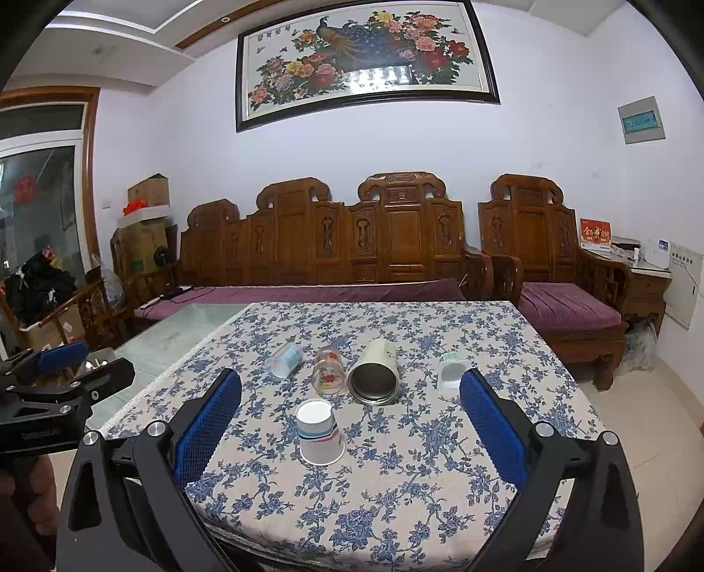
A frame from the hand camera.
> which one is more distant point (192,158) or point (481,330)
Comparing how far point (192,158) and point (481,330) are from the camera, the farther is point (192,158).
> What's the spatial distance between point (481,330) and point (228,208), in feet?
The Euclidean distance from point (481,330) to point (228,208) measures 6.0 ft.
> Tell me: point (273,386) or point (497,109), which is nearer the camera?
The nearer to the camera, of point (273,386) and point (497,109), is point (273,386).
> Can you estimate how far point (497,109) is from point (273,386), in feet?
The distance from point (273,386) to point (497,109) is 6.2 ft.
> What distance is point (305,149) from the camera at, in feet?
Point (305,149) sits 5.2 ft from the camera.
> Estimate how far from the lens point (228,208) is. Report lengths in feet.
Point (228,208) appears at a camera distance of 5.9 ft.
